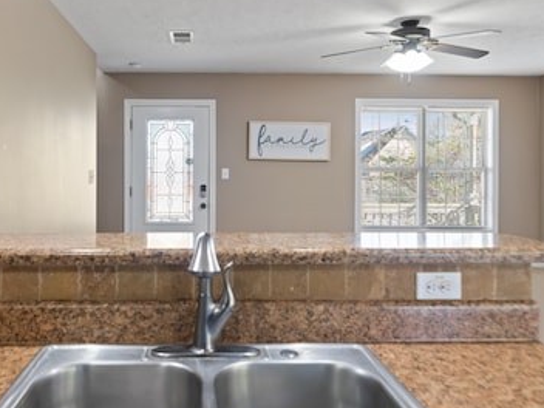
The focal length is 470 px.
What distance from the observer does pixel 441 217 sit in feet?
19.1

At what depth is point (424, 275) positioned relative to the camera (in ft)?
4.09

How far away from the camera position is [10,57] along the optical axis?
85.6 inches

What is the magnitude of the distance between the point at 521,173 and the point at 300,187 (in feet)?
8.51

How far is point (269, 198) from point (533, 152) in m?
3.13

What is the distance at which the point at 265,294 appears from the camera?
3.91 ft

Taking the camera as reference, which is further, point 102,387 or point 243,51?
point 243,51

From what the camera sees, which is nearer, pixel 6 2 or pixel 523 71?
pixel 6 2

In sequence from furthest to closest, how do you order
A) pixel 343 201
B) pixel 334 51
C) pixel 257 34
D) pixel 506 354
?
pixel 343 201 → pixel 334 51 → pixel 257 34 → pixel 506 354

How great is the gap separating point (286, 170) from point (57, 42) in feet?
9.76

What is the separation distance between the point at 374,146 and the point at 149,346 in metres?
4.88

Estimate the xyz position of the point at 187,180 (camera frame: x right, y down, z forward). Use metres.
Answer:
(-0.97, -0.27, 5.26)

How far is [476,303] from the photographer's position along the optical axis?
1.27 m

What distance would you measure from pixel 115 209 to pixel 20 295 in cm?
420

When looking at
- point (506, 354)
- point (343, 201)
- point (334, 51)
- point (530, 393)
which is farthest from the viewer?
point (343, 201)

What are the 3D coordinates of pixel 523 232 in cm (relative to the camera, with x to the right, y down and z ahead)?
(286, 32, 596)

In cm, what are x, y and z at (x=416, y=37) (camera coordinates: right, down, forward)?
(100, -118, 347)

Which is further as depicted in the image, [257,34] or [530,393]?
[257,34]

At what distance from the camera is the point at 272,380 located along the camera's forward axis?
3.51ft

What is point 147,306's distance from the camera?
112cm

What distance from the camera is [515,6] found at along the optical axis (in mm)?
3319

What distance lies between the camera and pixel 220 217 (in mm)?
5311

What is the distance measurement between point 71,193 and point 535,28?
3.71 meters
